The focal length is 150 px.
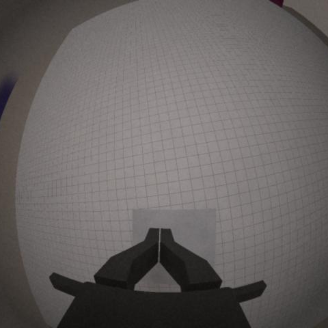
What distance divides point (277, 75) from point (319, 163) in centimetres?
17.1

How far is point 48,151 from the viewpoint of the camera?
0.24m

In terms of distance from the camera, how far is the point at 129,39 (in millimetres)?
282

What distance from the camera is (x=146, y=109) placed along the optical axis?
8.41 inches

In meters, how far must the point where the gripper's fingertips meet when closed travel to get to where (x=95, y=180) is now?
0.14

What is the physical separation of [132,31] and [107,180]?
0.40 meters

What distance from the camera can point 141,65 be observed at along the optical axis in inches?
9.56

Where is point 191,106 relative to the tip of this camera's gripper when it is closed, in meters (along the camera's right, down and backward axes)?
(0.043, -0.146, -0.085)

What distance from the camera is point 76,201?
0.20 meters

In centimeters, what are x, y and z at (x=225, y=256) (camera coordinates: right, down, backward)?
(7.5, 11.2, -14.7)

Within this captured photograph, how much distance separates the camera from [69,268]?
176 millimetres

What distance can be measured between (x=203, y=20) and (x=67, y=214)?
21.45 inches

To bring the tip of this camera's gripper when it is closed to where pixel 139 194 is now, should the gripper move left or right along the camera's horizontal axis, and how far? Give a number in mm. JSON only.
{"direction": "left", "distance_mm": 27}

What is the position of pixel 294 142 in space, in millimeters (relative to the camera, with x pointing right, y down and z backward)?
(192, -30, -159)

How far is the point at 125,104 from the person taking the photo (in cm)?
22.3

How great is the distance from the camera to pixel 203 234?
0.16 meters

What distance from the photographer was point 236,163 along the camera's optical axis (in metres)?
0.17

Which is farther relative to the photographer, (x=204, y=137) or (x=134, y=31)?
(x=134, y=31)

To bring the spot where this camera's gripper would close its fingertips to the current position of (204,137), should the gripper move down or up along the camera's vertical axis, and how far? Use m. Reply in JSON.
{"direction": "up", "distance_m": 0.098}

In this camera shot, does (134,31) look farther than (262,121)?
Yes

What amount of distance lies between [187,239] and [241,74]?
0.869 ft

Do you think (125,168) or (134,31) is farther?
(134,31)

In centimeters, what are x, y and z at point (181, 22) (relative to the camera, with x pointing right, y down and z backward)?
(4.9, -37.9, -27.0)

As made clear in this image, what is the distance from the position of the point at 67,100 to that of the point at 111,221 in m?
0.27

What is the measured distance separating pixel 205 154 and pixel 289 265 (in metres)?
0.21
